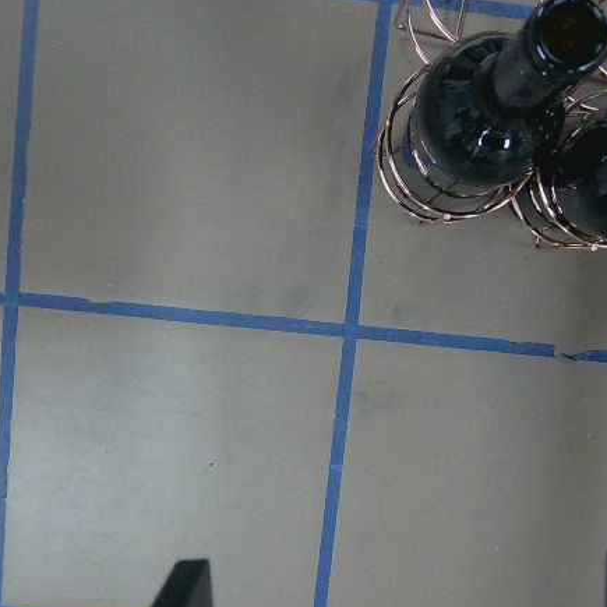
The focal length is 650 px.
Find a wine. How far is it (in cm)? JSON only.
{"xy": [487, 113], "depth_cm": 27.7}
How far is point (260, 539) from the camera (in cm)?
48.7
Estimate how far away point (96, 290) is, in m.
0.46
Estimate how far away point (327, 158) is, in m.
0.46
